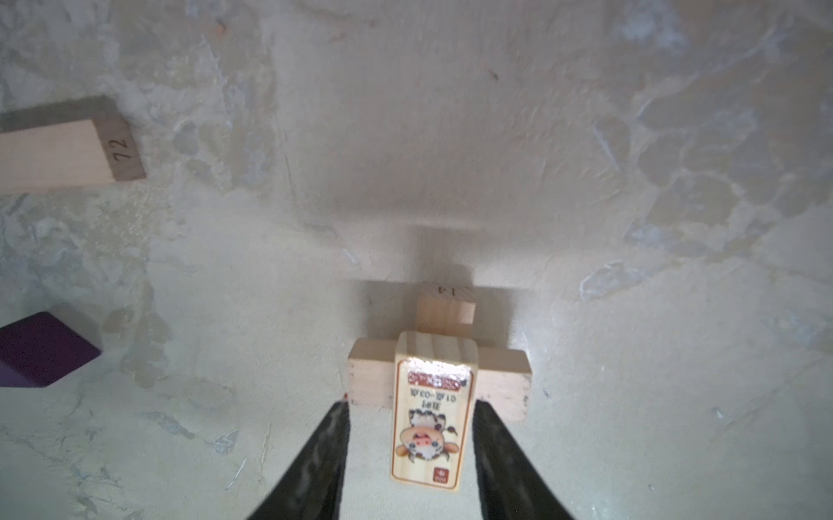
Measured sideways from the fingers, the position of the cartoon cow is 0.6 centimeters to the right.
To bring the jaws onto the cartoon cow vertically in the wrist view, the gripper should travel 2.3 centimeters down.
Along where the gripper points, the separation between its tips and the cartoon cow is 0.9 centimeters.
